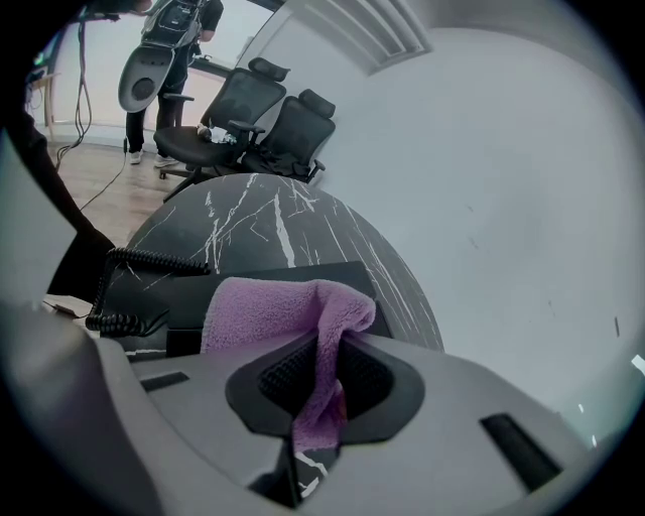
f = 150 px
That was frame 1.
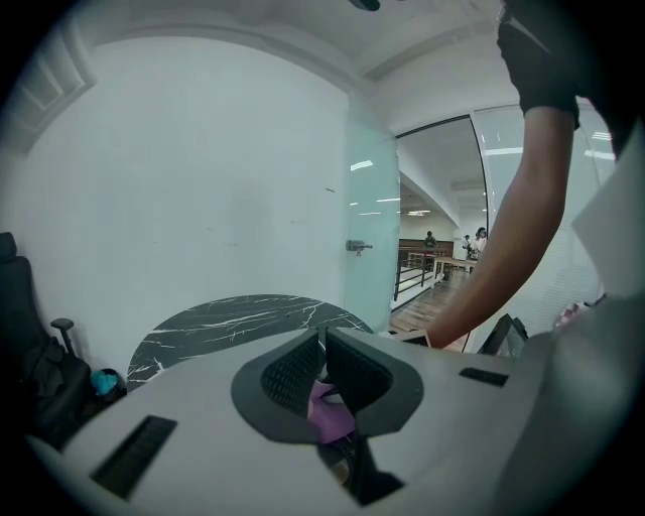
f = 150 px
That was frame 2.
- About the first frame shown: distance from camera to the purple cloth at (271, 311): 4 inches
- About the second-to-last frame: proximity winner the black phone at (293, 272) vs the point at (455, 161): The black phone at (293, 272)
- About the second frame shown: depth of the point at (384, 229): 57 inches
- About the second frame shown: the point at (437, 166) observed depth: 87 inches
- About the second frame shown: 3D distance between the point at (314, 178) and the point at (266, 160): 13 inches
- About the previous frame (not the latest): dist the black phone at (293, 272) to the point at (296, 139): 55 inches
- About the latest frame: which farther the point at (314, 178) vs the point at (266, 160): The point at (314, 178)
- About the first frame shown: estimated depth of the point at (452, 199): 20 inches
